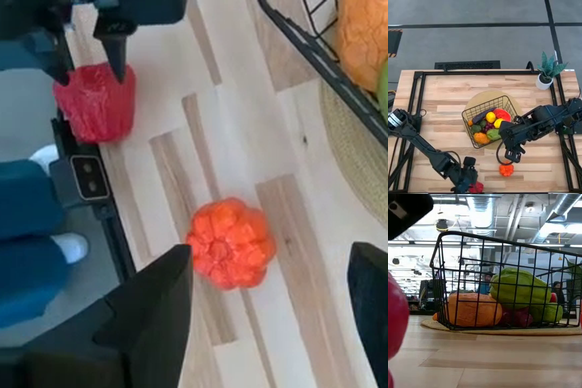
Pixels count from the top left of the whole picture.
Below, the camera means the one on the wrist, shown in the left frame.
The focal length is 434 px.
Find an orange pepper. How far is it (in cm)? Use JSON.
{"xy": [231, 243], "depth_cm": 35.2}
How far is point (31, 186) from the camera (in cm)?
124.2
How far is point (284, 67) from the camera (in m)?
0.39
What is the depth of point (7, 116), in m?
1.35
